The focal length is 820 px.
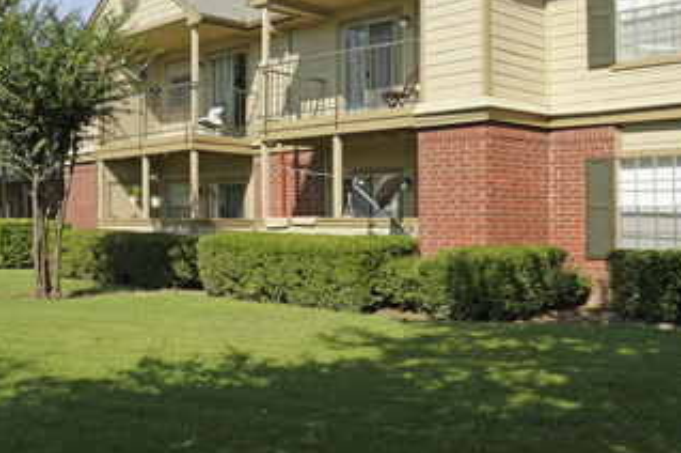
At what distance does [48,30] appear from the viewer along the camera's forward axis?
1434cm

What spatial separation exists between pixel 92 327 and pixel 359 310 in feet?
12.9

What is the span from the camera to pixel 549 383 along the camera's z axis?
6.97 metres

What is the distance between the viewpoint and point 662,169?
40.7 ft

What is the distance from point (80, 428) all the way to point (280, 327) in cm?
499

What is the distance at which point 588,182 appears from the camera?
43.4 ft

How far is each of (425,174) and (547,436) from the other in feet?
28.7

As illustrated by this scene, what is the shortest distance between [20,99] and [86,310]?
4150mm

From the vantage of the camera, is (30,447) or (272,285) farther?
(272,285)

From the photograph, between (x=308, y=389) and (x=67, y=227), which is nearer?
(x=308, y=389)

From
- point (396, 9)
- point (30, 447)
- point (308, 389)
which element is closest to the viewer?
point (30, 447)

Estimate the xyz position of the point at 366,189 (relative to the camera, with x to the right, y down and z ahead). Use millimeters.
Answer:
(576, -808, 17580)

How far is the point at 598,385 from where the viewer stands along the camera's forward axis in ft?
22.3

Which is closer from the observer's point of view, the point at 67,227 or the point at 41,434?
the point at 41,434

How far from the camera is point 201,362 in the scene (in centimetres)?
821

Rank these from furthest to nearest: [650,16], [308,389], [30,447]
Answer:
[650,16] > [308,389] > [30,447]

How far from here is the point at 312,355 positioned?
28.1 feet

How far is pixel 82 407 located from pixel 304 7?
41.4 ft

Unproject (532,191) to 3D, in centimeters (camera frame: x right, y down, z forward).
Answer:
(324, -59, 1356)

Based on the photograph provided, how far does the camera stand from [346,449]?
16.8ft

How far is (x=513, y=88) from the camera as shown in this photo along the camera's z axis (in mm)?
13297

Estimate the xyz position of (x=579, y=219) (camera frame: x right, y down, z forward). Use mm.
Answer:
(3997, -120, 13398)

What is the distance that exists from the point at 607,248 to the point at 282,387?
25.4 ft
